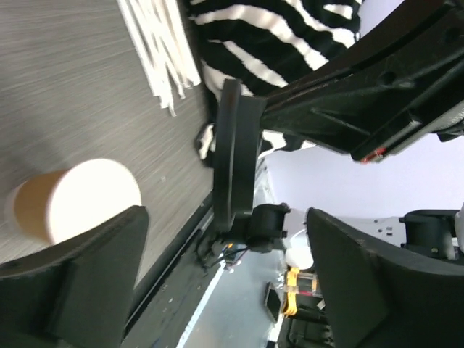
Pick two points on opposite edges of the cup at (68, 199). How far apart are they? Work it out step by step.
True span ≈ 12.2 cm
Opposite edges: (10, 225), (131, 173)
Span in pixels = √((131 − 10)² + (225 − 173)²) = 132 px
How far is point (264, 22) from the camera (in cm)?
46.9
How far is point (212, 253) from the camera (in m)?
0.56
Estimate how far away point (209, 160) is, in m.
0.56
